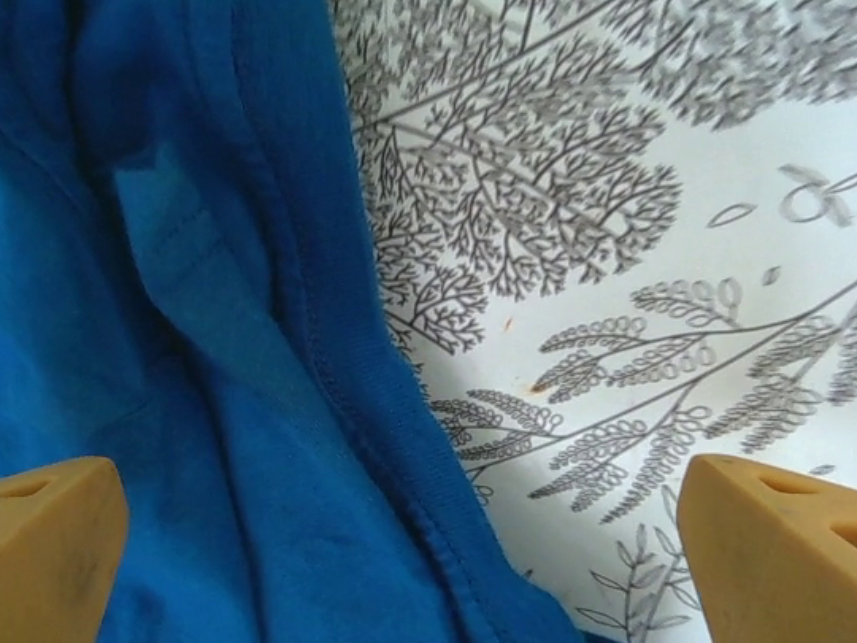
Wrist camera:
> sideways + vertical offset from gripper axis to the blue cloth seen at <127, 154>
4.8 cm to the left, 4.0 cm up
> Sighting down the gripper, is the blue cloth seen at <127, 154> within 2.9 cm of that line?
no
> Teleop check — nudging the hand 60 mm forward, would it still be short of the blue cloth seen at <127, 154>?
no
